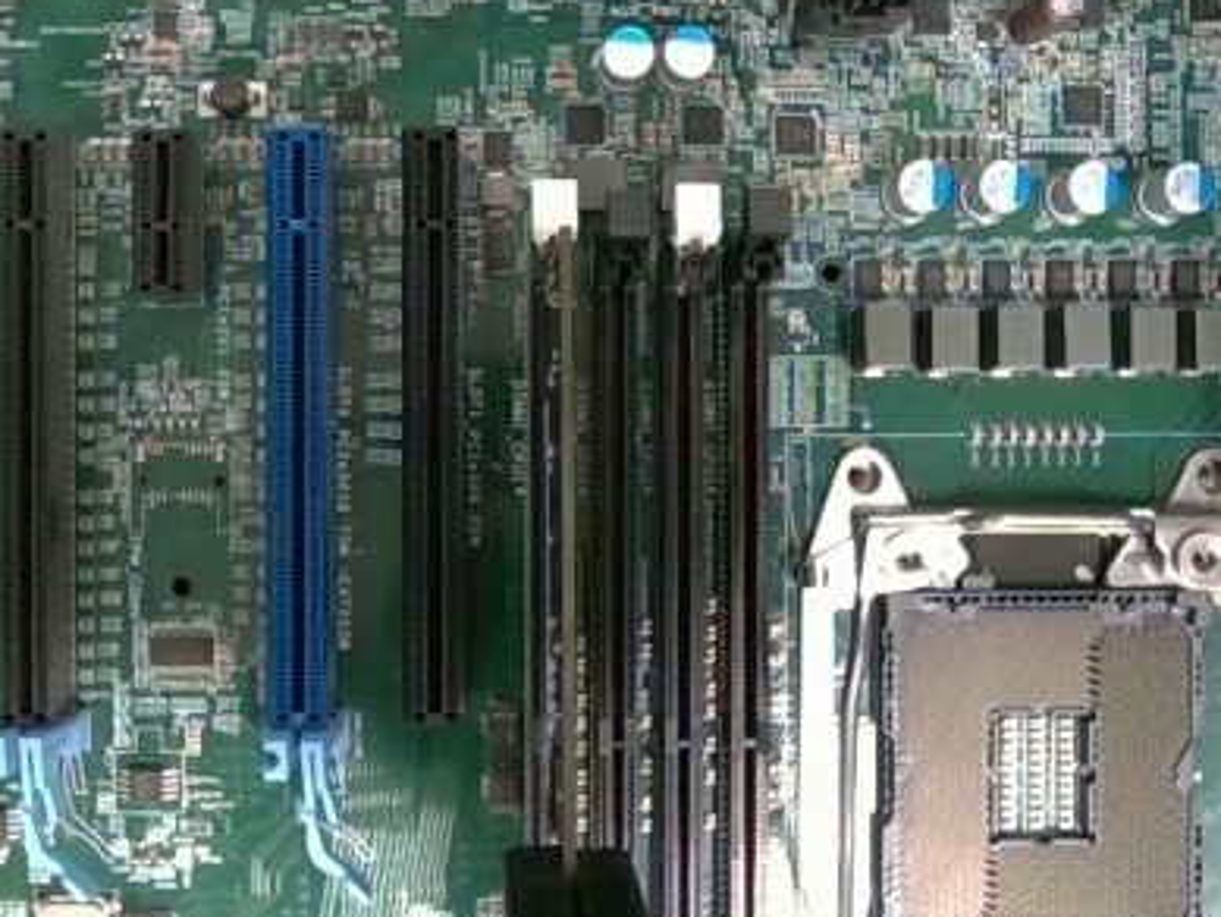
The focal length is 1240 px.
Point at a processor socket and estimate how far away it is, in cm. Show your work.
Position in the image: (1043, 770)
Edge pixels: (890, 773), (1189, 777)
Size in pixels = sqrt((1189 - 890)^2 + (777 - 773)^2) = 299 px
True size: about 4.8 cm
Distance from the camera = focal length * true size / size in pixels = 1240 * 4.8 / 299 = 19.9 cm
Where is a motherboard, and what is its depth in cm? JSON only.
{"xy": [183, 507], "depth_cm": 19.5}
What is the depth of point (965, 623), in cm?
19.4
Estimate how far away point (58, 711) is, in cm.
18.8
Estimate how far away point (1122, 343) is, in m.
0.192
